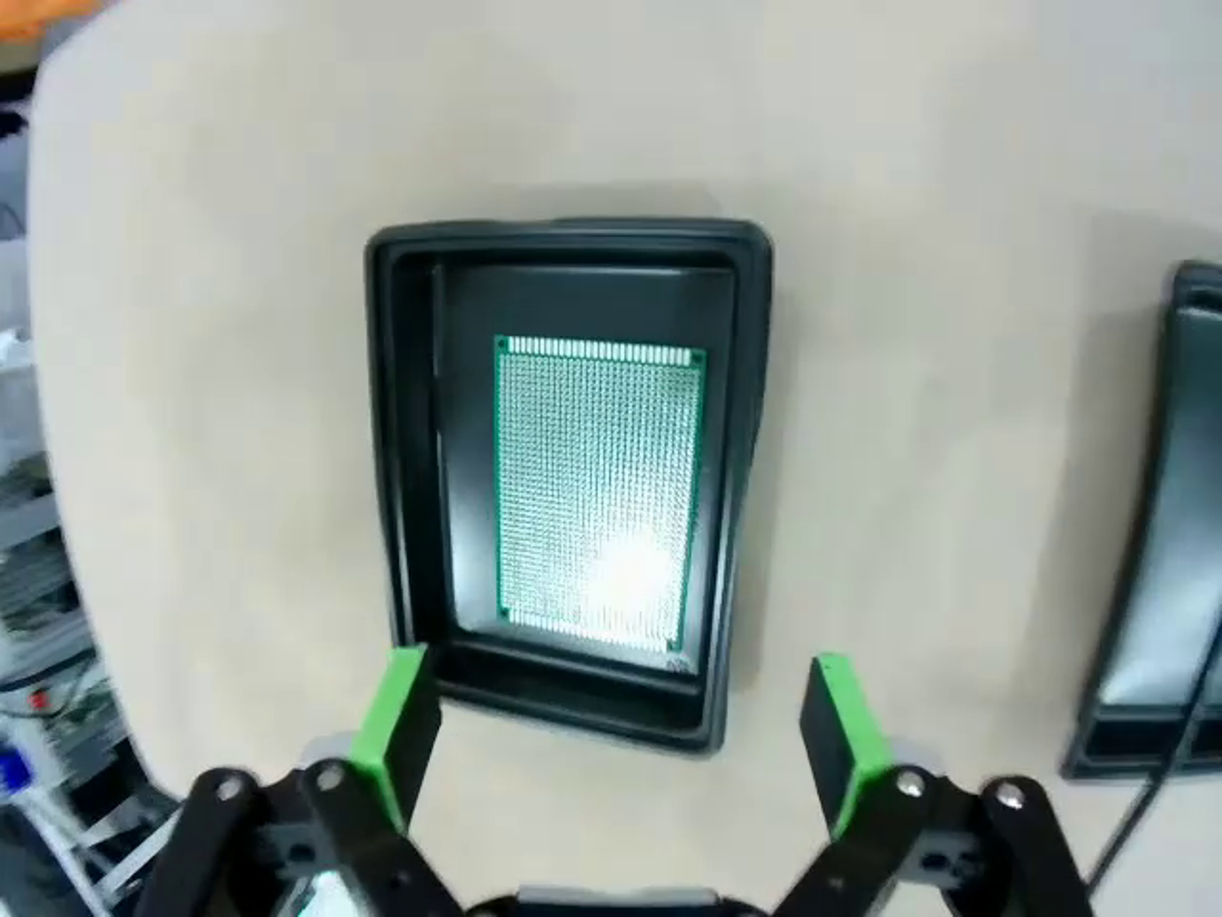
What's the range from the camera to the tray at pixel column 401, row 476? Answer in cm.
Maybe 25 centimeters.
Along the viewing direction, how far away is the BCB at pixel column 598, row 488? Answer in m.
0.26 meters or so.
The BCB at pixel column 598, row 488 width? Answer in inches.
Somewhere near 3 inches.
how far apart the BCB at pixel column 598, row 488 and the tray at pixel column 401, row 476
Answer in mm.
74 millimeters or so.
